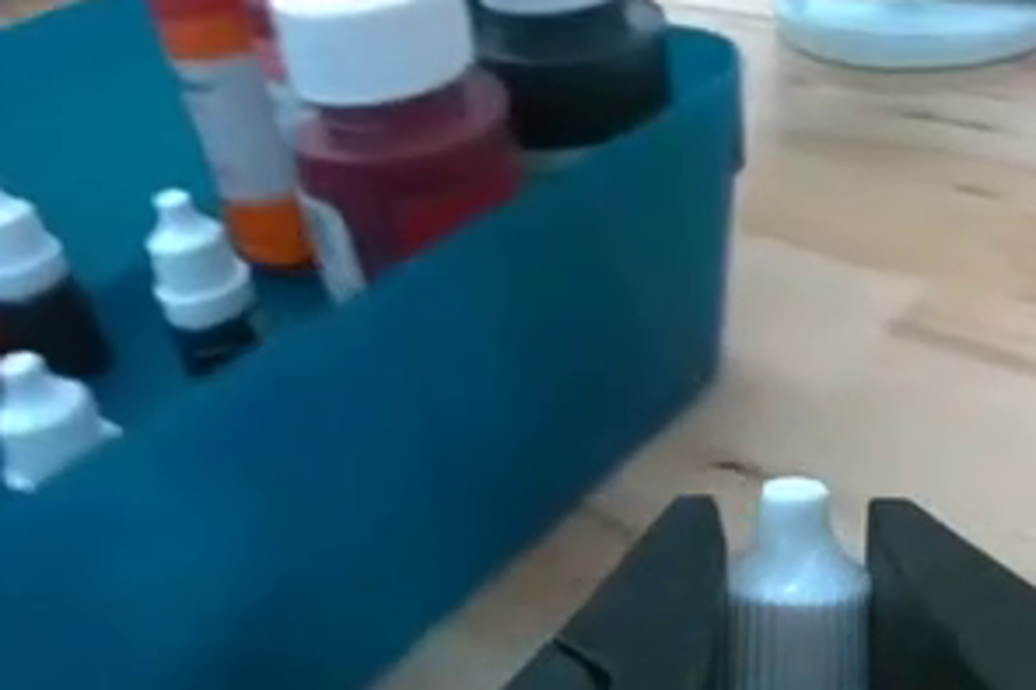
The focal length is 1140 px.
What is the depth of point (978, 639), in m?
0.076
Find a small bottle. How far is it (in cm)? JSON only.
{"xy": [43, 316], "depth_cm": 25.2}
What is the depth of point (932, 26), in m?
0.360
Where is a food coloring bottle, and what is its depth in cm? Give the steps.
Position in the image: (411, 166)
Edge pixels: (284, 49), (468, 8)
Size in pixels = √((468 − 284)² + (49 − 8)²) = 189 px
Actual size ≈ 2.7 cm
Distance from the camera = focal length × actual size ÷ size in pixels = 1140 × 2.7 ÷ 189 = 16.3 cm
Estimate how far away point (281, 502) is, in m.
0.152
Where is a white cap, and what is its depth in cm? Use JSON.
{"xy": [799, 586], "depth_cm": 9.7}
